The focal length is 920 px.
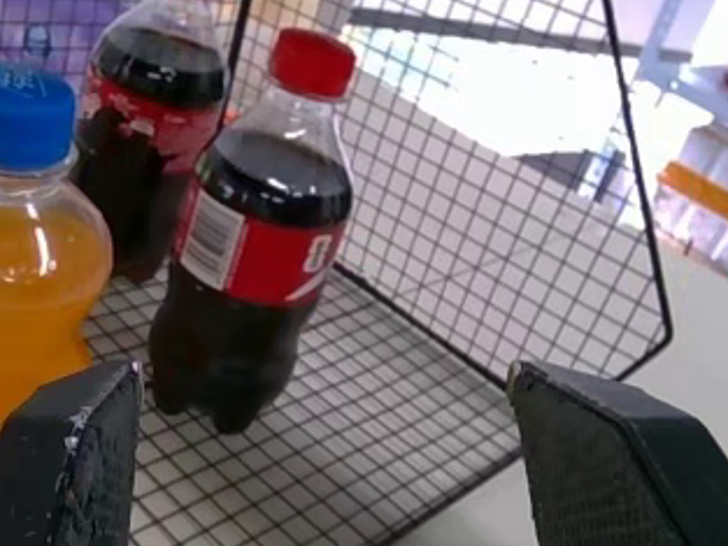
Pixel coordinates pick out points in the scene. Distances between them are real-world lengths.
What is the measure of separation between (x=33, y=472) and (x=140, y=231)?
1.122 ft

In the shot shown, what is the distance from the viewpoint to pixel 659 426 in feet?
0.265

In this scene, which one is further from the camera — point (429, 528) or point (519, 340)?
point (519, 340)

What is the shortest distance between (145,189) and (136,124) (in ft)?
0.095

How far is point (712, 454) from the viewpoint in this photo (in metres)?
0.078

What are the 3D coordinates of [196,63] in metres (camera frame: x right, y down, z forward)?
(-0.070, -0.087, 0.379)

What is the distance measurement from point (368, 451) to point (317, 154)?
0.128 meters

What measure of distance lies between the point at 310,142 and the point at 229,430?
0.117m

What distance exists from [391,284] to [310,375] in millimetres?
103

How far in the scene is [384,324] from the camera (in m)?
0.471

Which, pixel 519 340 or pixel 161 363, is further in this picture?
pixel 519 340

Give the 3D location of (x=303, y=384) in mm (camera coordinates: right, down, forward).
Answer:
(-28, 50, 405)

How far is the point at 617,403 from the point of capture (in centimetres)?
8.6

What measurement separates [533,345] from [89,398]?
1.431 feet

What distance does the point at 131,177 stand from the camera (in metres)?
0.385

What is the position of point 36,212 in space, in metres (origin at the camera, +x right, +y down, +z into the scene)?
(-0.080, -0.015, 0.216)

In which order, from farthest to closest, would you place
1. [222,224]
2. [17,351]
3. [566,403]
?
[222,224] > [17,351] > [566,403]

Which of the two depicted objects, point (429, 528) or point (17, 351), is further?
point (429, 528)

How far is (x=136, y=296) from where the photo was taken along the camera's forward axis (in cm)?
41.1

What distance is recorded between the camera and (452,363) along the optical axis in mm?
461

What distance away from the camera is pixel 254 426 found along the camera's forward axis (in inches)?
14.57

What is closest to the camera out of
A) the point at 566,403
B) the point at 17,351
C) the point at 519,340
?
the point at 566,403

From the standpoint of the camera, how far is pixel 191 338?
0.340 meters
